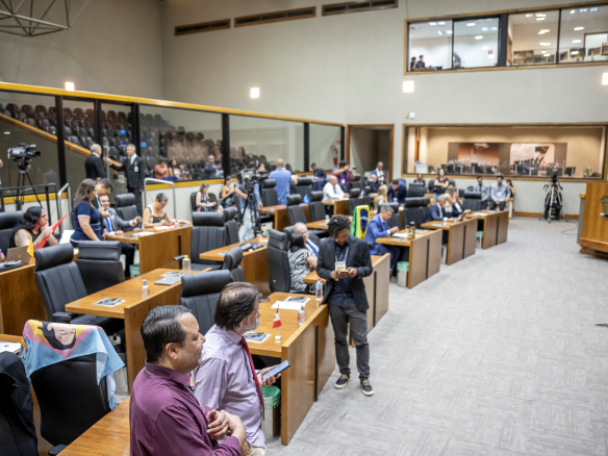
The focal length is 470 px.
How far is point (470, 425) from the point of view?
3623 mm

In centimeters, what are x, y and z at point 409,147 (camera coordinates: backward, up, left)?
(-1620, 278, -364)

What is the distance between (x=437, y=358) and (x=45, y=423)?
3.54 metres

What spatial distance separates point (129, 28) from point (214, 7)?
3266mm

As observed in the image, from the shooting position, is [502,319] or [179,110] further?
[179,110]

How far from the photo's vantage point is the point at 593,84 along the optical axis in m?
13.4

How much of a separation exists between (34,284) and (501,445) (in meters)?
4.52

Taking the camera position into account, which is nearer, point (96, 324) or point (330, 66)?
point (96, 324)

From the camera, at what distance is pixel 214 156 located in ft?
34.3

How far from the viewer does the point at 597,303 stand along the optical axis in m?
6.45

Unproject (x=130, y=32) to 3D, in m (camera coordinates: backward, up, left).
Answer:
(-17.15, 7.11, 6.31)

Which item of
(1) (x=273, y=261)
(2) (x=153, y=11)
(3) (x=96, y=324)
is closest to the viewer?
(3) (x=96, y=324)

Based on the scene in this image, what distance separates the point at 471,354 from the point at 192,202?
638 cm

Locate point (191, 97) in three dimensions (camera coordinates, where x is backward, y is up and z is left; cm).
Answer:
(-1869, 519, 448)

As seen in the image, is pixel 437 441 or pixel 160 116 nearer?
pixel 437 441

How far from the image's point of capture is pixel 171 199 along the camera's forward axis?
9.14m

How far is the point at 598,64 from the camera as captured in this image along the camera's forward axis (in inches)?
525

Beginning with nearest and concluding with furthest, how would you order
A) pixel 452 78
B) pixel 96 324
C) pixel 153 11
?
pixel 96 324 < pixel 452 78 < pixel 153 11

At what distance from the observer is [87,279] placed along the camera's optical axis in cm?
499

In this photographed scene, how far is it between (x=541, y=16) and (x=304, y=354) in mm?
14279

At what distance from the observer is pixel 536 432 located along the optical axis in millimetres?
3524

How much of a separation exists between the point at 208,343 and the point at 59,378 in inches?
38.1

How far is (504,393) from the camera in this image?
161 inches
